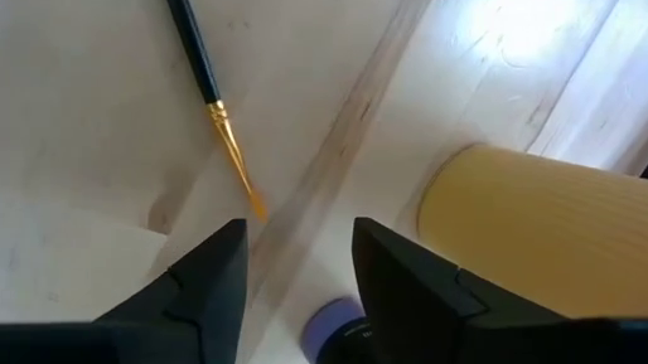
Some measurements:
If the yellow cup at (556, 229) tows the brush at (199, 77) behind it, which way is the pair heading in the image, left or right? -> right
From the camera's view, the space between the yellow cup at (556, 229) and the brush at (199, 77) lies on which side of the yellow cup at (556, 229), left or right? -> left
